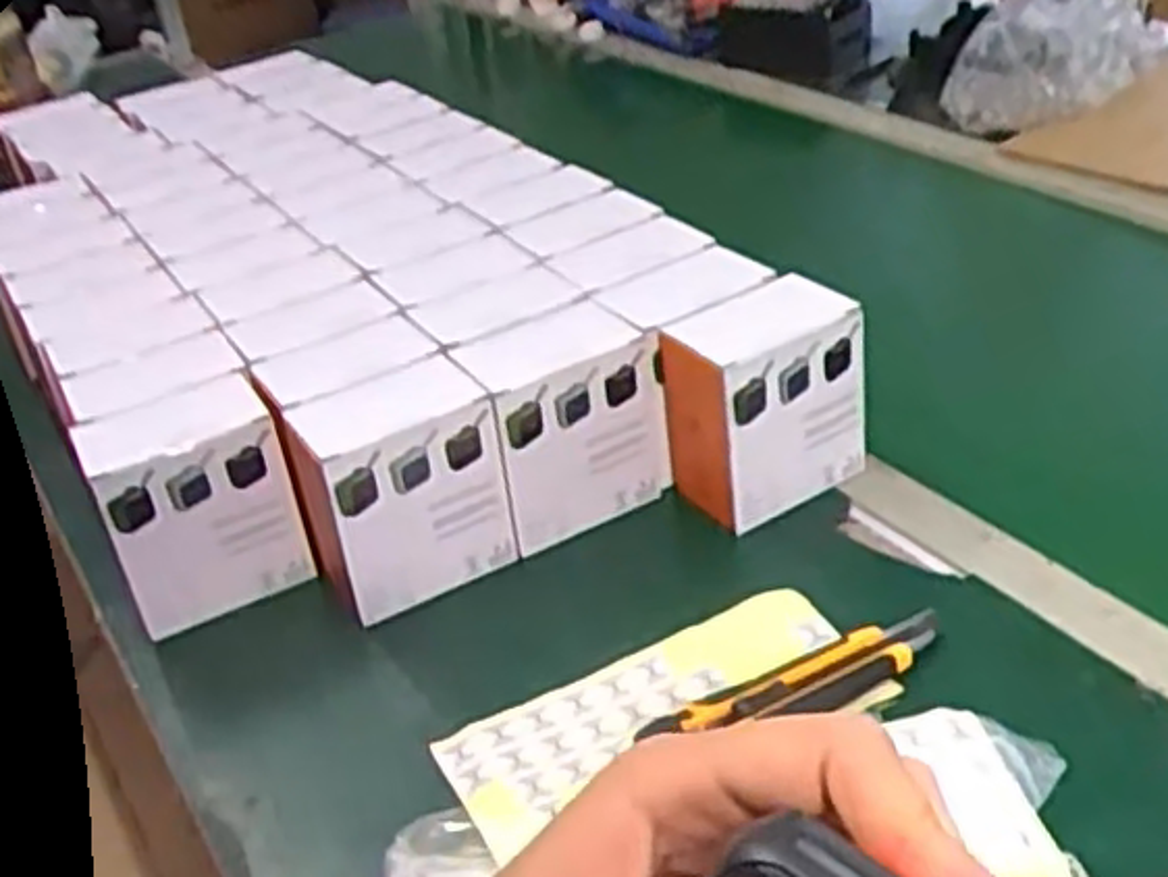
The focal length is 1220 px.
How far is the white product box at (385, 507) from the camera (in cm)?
68.0
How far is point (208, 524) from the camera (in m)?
0.656
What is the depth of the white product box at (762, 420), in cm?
71.4
